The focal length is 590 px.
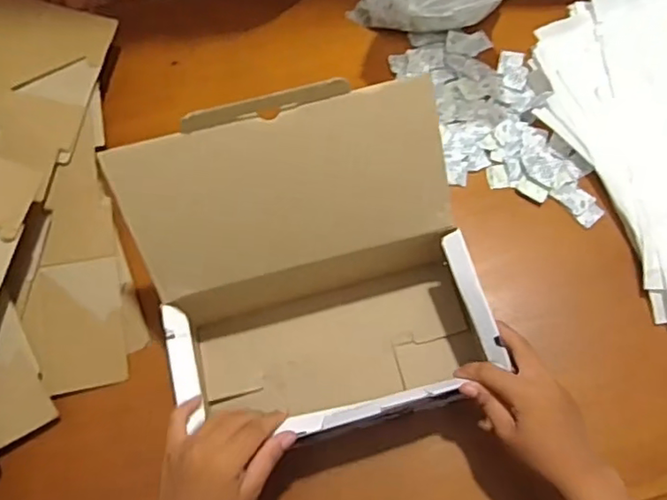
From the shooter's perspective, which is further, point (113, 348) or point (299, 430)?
point (113, 348)

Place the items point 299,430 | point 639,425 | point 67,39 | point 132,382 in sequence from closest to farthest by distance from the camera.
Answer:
point 299,430
point 639,425
point 132,382
point 67,39

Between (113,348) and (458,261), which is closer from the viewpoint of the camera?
(458,261)

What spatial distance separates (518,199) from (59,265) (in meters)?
0.507

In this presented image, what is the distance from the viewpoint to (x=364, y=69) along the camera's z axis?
0.746 metres

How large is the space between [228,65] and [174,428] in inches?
18.94

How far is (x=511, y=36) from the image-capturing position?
730 millimetres

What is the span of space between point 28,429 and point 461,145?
0.544m

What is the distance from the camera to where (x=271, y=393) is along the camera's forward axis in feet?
1.953

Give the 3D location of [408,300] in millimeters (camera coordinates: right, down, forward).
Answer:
(81, 55, 625)

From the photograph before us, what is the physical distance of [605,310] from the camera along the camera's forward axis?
1.952 feet

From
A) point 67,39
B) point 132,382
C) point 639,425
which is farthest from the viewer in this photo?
point 67,39

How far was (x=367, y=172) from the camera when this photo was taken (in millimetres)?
518

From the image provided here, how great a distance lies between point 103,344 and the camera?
2.049 ft

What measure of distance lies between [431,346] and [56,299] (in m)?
0.393

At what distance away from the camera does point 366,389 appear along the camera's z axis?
58.7cm

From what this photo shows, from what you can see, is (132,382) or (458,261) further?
(132,382)

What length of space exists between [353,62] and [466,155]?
19.8 centimetres

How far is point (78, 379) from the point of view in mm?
612

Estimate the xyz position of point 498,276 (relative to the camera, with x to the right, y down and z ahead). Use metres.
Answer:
(0.180, 0.029, 0.627)

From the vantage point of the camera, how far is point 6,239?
57.7cm

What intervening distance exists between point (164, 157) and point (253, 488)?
0.273 m

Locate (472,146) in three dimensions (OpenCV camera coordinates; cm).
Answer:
(16.3, -12.2, 67.9)
